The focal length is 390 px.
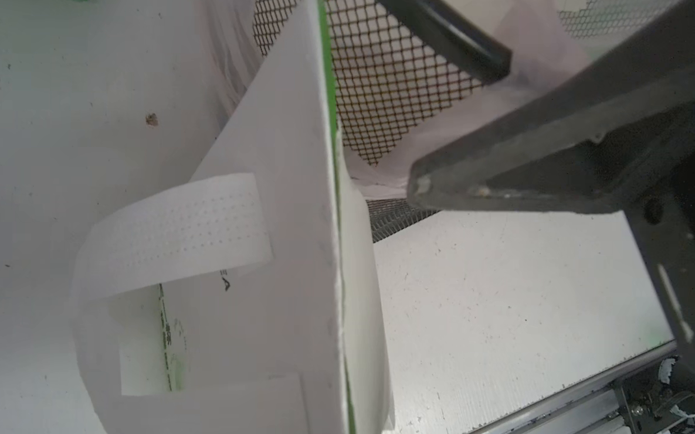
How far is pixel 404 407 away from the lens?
0.361 m

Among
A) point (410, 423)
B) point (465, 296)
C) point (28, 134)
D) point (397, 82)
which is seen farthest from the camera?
point (465, 296)

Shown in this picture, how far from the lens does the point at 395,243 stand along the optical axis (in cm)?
40.6

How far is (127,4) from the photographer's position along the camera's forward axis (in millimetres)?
363

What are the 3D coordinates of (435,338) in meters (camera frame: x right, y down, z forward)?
(0.089, 0.117, 0.393)

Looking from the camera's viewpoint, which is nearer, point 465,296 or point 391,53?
point 391,53

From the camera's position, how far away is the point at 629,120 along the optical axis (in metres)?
0.092

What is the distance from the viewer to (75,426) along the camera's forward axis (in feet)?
0.849

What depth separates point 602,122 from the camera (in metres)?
0.092

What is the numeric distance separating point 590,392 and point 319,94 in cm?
51.0

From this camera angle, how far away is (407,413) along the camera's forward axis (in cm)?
36.1

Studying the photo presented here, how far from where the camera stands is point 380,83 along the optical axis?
0.132 metres

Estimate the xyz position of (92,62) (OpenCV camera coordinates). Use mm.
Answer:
(-215, -120, 337)

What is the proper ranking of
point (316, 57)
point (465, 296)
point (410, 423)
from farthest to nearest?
1. point (465, 296)
2. point (410, 423)
3. point (316, 57)

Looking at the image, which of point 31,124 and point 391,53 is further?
point 31,124

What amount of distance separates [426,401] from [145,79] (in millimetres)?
378

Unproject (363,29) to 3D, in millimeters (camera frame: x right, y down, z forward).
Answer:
(5, -51, 124)

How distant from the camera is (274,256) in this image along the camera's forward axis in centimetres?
10.5

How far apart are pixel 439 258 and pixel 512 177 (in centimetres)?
31.6

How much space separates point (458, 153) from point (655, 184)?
66 millimetres

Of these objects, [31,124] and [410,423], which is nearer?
[31,124]

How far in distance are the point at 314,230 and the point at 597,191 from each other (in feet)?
0.287

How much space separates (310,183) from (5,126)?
0.334m
